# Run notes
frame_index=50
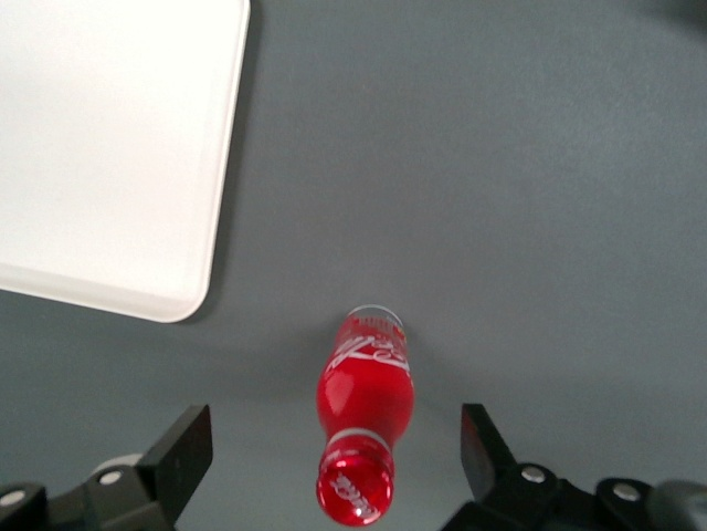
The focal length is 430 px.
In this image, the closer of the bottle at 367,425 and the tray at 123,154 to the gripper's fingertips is the bottle.
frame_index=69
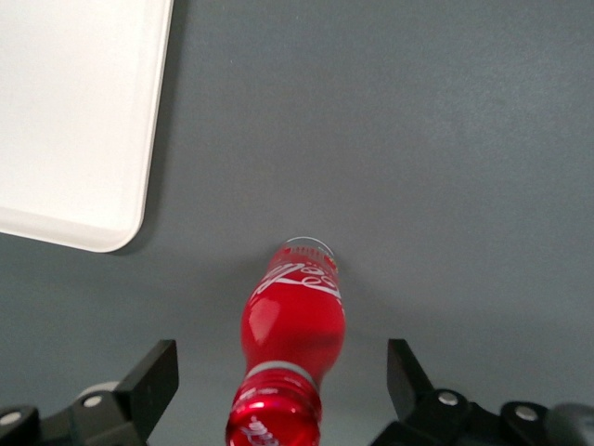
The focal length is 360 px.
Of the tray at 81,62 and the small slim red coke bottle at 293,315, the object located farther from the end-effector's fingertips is the tray.
